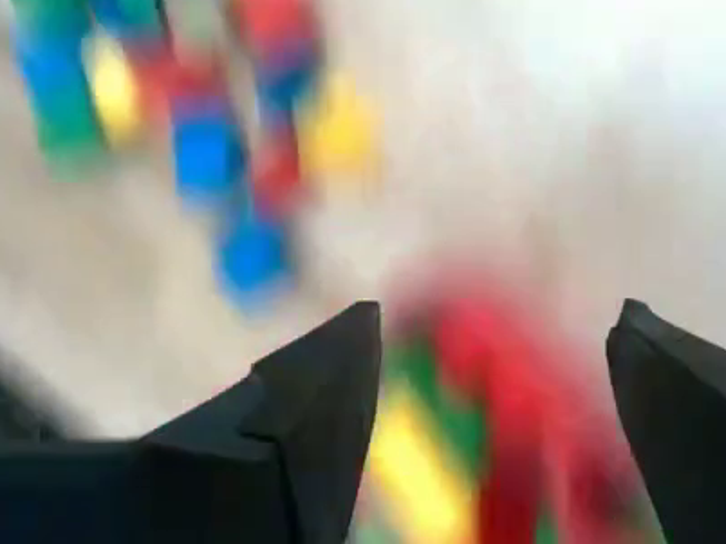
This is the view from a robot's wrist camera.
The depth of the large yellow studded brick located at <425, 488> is 249 mm.
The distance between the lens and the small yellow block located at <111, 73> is 295 mm.
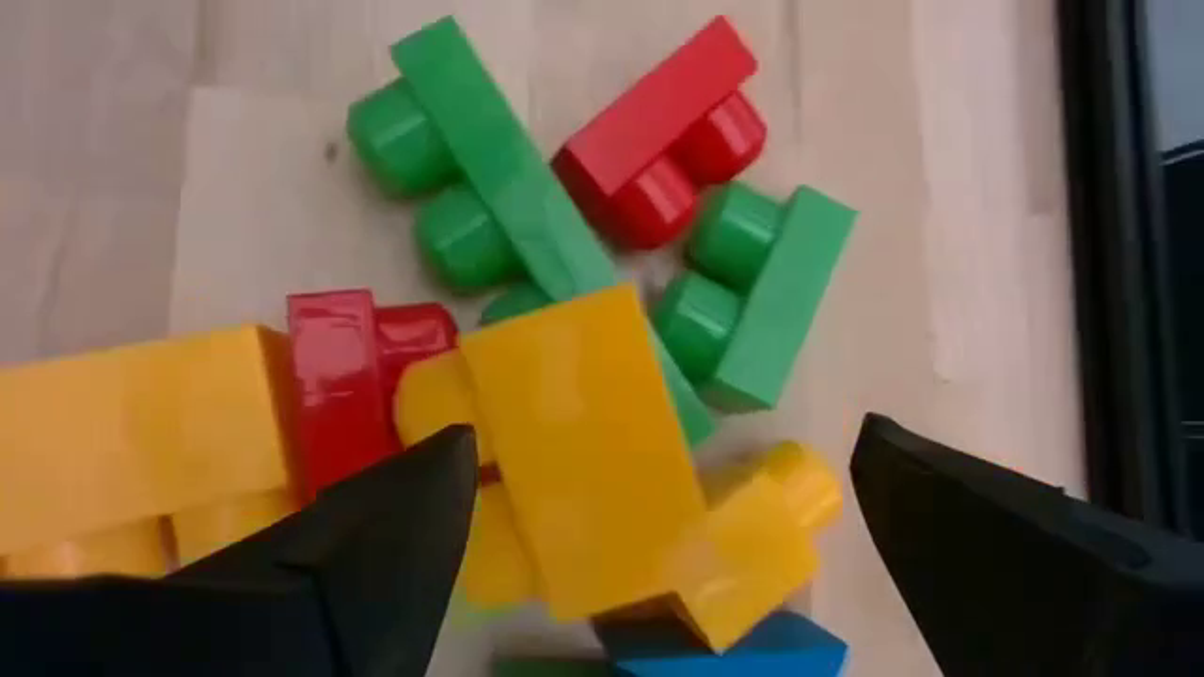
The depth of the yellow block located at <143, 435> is 128 mm.
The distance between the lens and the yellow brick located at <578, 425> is 122 mm.
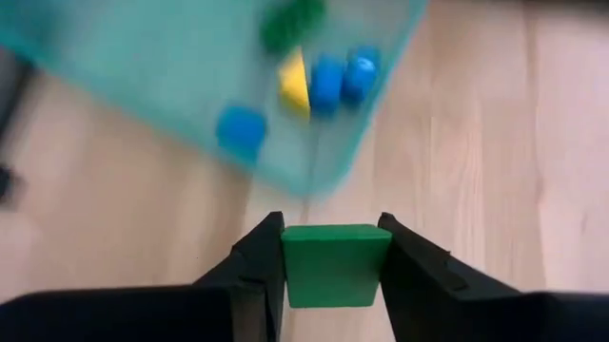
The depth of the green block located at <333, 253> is 85 mm.
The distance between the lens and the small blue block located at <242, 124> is 224 mm.
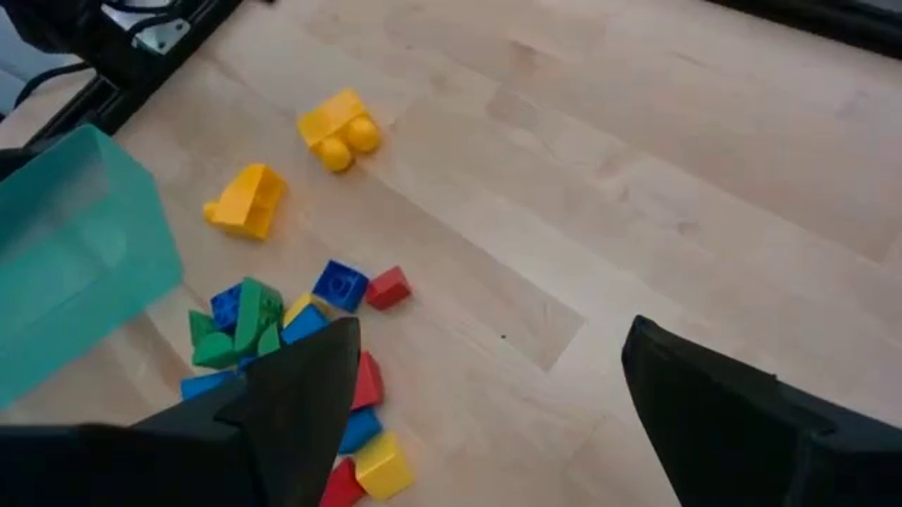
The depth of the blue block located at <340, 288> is 373 mm.
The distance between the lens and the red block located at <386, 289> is 358 mm.
